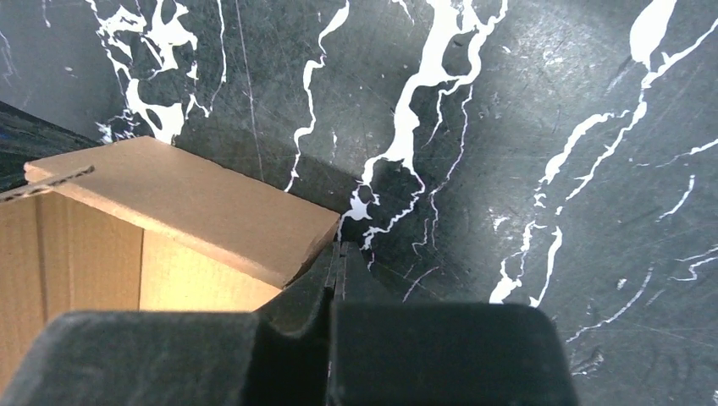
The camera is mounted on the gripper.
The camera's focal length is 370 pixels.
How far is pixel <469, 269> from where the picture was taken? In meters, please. Approx. 0.144 meters.
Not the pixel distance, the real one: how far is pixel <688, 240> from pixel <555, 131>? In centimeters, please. Approx. 5.8 centimeters.
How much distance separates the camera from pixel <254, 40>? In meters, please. Approx. 0.131 meters.
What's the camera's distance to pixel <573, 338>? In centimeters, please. Approx. 14.4 centimeters.
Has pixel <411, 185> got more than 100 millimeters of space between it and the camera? Yes.
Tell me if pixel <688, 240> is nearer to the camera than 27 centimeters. Yes.
